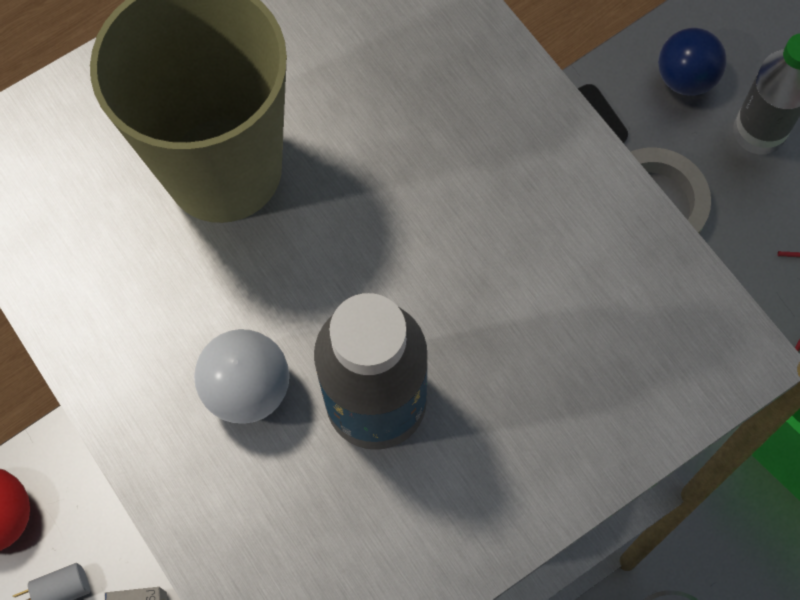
From the look of it, the surface at (414, 24) is 67.3 centimeters from the camera.
Comparing how far the bottle seen at (372, 371) and the cup seen at (198, 97) are from the camera, the nearer is the bottle.
In this image, the depth of the surface at (509, 316) is roughly 61.6 centimeters.
